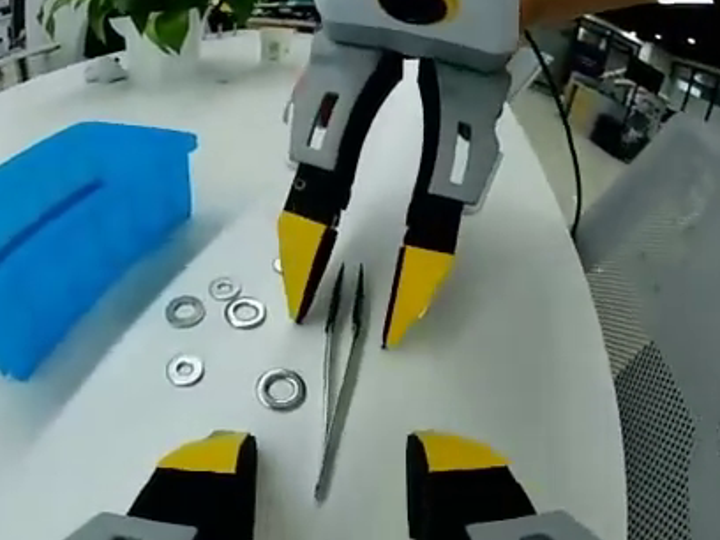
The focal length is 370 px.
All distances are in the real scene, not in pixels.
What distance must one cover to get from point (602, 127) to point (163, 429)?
527.8 centimetres

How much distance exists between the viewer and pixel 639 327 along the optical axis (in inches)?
7.96

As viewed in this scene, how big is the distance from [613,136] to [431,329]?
516.3 cm

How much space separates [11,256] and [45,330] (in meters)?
0.092

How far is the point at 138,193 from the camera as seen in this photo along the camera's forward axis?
0.531 ft

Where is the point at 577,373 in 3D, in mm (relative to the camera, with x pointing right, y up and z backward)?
(117, -54, -168)

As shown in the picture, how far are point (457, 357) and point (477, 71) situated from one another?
0.421ft

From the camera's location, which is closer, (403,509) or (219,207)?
(403,509)

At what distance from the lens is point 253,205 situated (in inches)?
9.52

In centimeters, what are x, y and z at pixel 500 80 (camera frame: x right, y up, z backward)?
(6.2, 8.1, -13.7)

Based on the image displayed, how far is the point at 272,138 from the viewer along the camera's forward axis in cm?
34.0

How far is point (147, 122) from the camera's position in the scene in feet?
1.146

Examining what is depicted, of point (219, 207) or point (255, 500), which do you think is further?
point (219, 207)

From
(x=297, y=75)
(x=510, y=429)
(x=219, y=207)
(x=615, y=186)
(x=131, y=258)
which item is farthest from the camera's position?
(x=297, y=75)

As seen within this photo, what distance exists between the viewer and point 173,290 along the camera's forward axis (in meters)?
0.170

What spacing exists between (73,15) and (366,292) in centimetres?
343.0

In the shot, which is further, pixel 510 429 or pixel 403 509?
pixel 510 429

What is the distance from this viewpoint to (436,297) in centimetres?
19.8

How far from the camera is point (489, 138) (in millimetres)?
143

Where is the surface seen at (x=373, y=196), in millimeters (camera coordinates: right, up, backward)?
(10, 55, -275)

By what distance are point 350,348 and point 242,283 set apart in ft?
0.218

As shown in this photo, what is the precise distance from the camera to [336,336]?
0.167 metres

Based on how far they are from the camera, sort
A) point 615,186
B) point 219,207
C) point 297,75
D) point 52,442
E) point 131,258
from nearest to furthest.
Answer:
point 52,442 < point 131,258 < point 219,207 < point 615,186 < point 297,75
